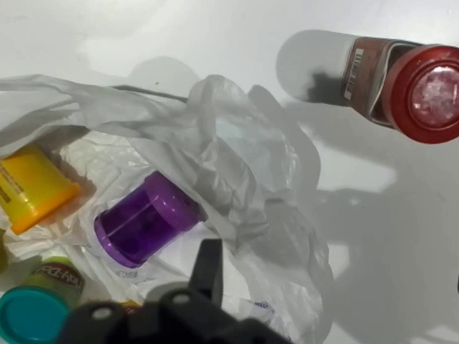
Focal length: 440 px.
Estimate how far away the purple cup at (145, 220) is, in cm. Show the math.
Real span ≈ 4.2 cm
Opposite edges: (126, 195), (165, 245)
Apparent span = √((165 − 126)² + (245 − 195)²) = 63 px
Depth = focal length × real span / apparent span = 440 × 4.2 / 63 = 29.3 cm
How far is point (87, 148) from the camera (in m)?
0.308
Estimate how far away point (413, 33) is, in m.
0.289
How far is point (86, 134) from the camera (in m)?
0.305
